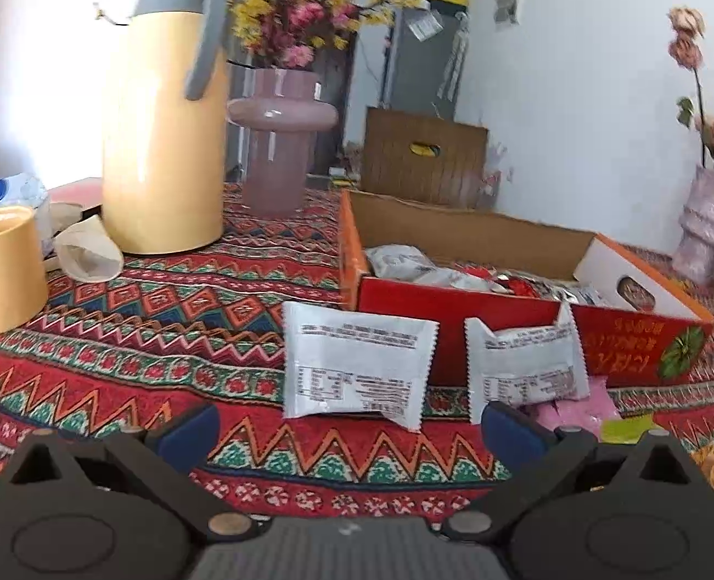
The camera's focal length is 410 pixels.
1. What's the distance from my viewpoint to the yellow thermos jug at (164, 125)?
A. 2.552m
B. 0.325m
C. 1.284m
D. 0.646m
B. 0.325m
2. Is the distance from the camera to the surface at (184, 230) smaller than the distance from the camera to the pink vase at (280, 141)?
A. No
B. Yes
B. Yes
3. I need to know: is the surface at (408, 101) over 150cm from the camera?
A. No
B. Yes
B. Yes
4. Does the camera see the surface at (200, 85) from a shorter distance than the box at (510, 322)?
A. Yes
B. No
B. No
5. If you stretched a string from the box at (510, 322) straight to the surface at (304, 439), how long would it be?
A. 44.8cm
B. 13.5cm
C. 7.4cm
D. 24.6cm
B. 13.5cm
